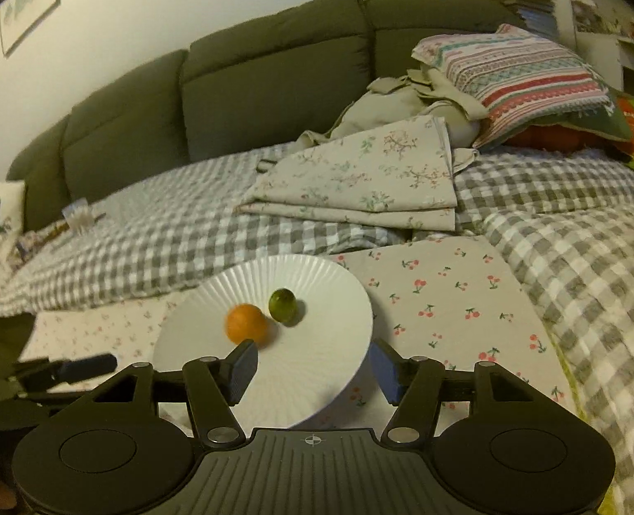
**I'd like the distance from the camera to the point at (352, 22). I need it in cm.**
roughly 66.9 cm

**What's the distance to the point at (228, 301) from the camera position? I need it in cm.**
roughly 33.4 cm

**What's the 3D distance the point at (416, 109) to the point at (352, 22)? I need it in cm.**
roughly 41.1 cm

